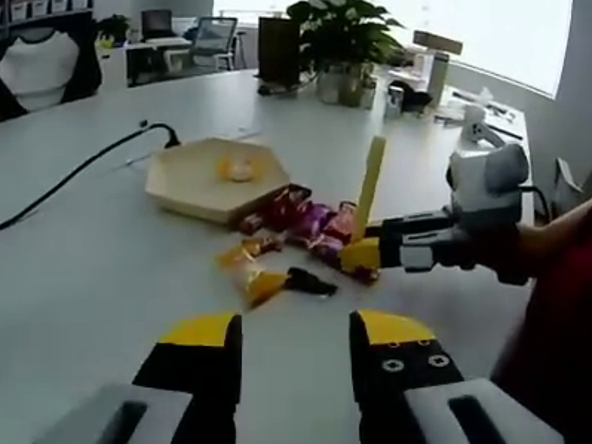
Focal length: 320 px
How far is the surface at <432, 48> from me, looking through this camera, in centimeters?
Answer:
149.2
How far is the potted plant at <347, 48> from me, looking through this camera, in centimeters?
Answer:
84.0
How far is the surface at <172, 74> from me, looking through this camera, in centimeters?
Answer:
250.0
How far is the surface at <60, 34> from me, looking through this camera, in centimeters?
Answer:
69.3
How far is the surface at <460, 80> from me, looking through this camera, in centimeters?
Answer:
196.4
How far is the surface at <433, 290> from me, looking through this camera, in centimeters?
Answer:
31.6
